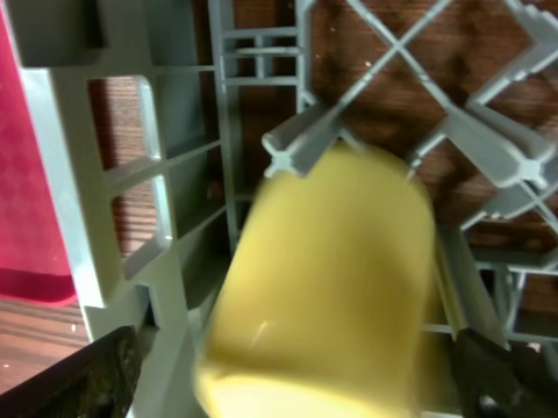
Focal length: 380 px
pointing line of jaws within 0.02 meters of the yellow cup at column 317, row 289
Yes.
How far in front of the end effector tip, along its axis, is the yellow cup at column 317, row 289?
1.8 centimeters forward.
